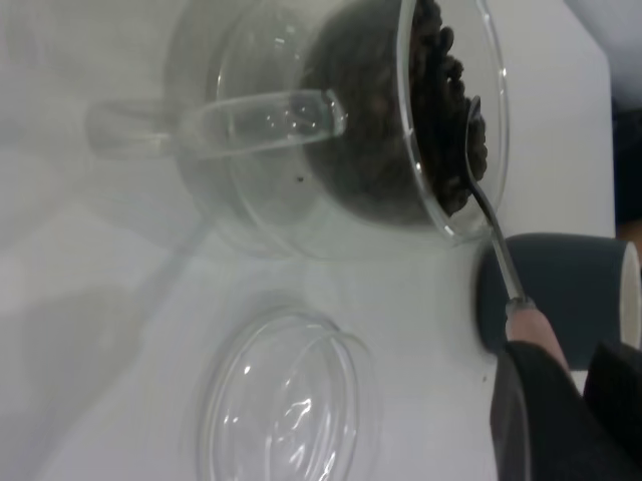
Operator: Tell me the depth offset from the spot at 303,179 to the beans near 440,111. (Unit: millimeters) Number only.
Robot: -59
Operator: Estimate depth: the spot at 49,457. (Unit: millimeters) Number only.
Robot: 165
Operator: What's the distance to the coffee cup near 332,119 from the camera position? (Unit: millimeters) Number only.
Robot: 179
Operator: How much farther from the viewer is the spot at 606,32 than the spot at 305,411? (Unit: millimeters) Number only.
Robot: 558
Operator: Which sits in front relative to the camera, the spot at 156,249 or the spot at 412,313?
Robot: spot at 156,249
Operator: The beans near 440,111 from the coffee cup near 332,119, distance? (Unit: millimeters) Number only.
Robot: 41
